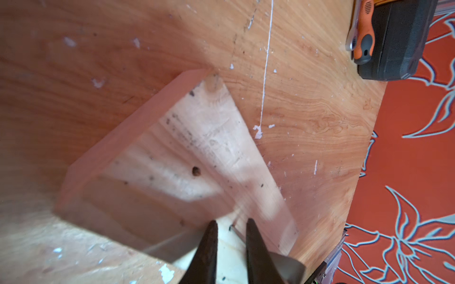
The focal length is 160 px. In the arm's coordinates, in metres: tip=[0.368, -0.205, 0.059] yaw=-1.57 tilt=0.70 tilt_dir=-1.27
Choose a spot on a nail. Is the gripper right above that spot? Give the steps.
Nail: pixel (233, 228)
Where the gripper would land: (224, 221)
Offset right in the image ≈ 0.007 m
Offset up in the image ≈ -0.009 m
Image right, in the arm's axes = (cos(yaw), sin(yaw)) = (cos(-1.57), sin(-1.57)) = (0.001, -1.000)
Image up, in the arm's axes = (-sin(yaw), cos(yaw)) = (1.000, 0.001)
Move = offset right × image right + offset up × image up = 0.007 × (0.001, -1.000) + (-0.009) × (1.000, 0.001) = (-0.009, -0.007) m
Target = tip + move = (0.368, -0.205) + (-0.009, -0.007) = (0.359, -0.212) m
Length of the move = √((-0.009)² + (-0.007)²) = 0.011 m
Lined up (within 0.02 m)? 0.011 < 0.02, so yes
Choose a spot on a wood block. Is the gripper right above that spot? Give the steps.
Wood block: pixel (187, 137)
Where the gripper would land: (224, 221)
Offset right in the image ≈ -0.019 m
Offset up in the image ≈ 0.054 m
Image right, in the arm's axes = (cos(yaw), sin(yaw)) = (cos(-1.57), sin(-1.57)) = (0.001, -1.000)
Image up, in the arm's axes = (-sin(yaw), cos(yaw)) = (1.000, 0.001)
Move = offset right × image right + offset up × image up = -0.019 × (0.001, -1.000) + 0.054 × (1.000, 0.001) = (0.054, 0.019) m
Target = tip + move = (0.368, -0.205) + (0.054, 0.019) = (0.422, -0.186) m
Length of the move = √(0.054² + 0.019²) = 0.057 m
Lined up (within 0.02 m)? 0.057 ≥ 0.02, so no
